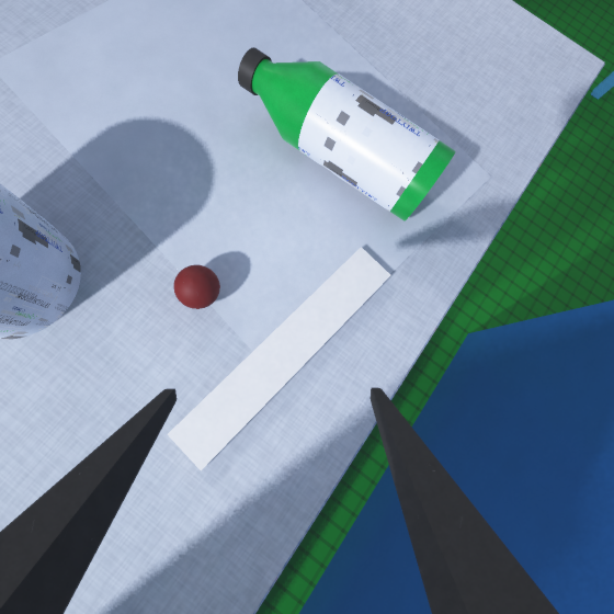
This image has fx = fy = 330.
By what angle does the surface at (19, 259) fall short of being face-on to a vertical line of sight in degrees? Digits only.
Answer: 89
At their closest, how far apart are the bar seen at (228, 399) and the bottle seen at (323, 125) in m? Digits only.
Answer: 0.037
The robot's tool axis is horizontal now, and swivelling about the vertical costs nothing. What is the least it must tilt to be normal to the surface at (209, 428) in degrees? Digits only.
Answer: 90
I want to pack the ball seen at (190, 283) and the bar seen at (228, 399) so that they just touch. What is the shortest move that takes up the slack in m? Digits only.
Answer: 0.047
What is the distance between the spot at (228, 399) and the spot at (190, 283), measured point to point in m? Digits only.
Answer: 0.088
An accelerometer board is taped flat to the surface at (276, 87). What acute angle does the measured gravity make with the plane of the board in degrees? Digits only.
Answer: 42
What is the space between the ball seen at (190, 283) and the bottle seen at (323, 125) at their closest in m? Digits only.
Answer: 0.124
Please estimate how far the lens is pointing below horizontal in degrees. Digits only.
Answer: 76
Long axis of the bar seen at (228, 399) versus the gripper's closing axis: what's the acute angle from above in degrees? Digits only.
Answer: 45
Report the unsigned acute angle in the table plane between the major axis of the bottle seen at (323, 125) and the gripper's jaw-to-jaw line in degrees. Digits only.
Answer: 35
